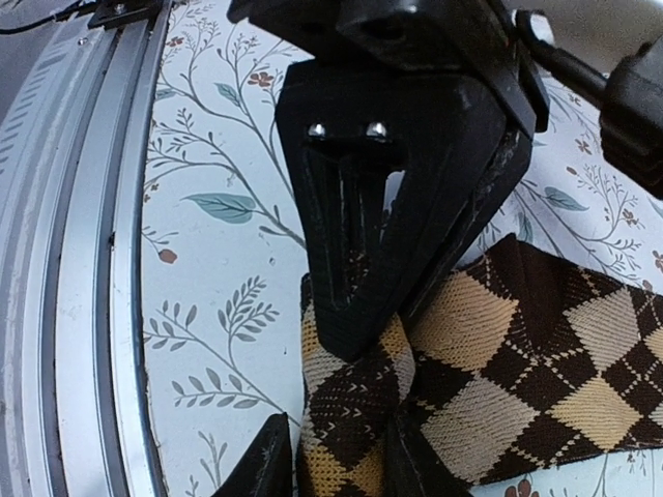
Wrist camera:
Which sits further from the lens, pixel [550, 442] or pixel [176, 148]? Pixel [176, 148].
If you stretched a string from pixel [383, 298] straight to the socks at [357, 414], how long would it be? Estimated: 31 mm.
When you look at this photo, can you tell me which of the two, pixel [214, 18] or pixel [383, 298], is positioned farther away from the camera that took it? That would be pixel [214, 18].
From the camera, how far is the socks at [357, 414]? That's 84 mm.
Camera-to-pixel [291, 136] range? Pixel [291, 136] sits about 99 mm away.
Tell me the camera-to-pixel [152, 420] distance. It's roughly 102 mm from the lens.
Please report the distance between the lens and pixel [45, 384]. About 100 mm.
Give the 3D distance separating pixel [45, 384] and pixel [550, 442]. 192 mm
